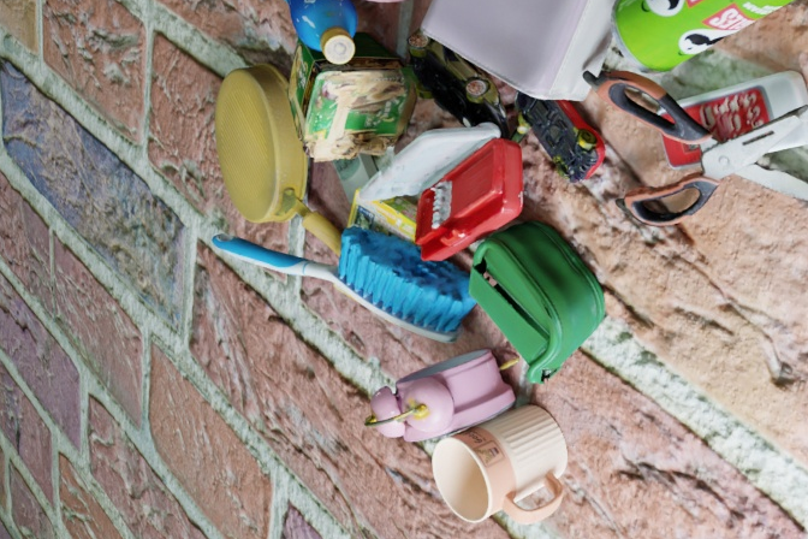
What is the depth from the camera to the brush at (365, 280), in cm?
116.6
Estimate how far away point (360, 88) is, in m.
1.101
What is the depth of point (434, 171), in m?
0.991
